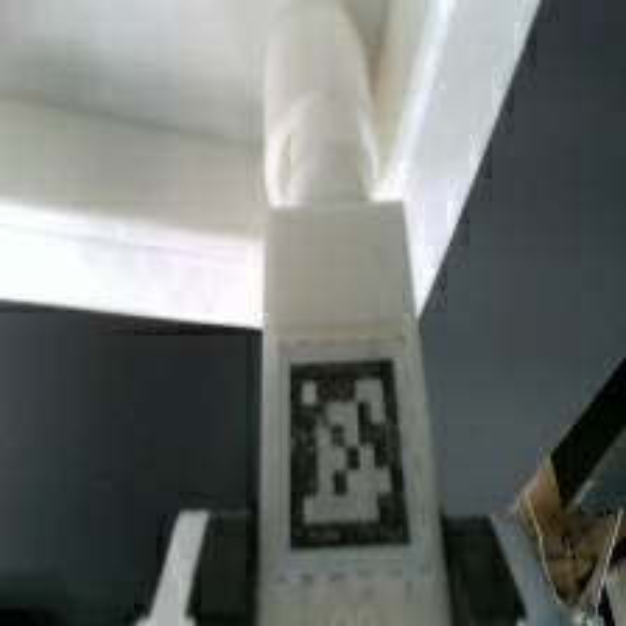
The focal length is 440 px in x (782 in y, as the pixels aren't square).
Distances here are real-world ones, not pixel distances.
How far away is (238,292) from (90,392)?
0.115 meters

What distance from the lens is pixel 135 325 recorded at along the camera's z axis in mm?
199

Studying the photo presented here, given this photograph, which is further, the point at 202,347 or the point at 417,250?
the point at 202,347

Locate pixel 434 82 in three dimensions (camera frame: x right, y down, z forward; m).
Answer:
(0.031, -0.034, 0.117)

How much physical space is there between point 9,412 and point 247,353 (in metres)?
0.122

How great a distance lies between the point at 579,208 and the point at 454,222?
78mm

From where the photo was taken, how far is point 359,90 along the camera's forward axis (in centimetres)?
11.8

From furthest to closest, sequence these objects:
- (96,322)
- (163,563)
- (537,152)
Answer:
(163,563) > (96,322) > (537,152)

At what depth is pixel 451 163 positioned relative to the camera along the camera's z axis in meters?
0.130

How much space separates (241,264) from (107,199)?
40mm

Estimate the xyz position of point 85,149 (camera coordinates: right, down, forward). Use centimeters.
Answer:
(-7.0, -2.7, 13.4)

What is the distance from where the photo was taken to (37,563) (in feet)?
1.025

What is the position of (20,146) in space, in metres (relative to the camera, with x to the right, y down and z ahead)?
(-0.088, -0.027, 0.130)

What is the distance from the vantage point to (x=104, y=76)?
0.139 m

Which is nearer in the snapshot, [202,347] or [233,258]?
[233,258]

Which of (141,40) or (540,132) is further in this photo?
(540,132)

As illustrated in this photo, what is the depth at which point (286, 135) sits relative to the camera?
0.371 feet

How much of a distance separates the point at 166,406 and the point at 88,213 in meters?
0.111

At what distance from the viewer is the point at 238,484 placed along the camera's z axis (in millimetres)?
277

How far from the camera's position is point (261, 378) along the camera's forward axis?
0.738 feet

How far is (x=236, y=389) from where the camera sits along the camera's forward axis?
227mm

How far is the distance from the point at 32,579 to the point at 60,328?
194 mm

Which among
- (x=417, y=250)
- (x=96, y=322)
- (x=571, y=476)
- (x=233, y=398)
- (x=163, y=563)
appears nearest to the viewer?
(x=417, y=250)
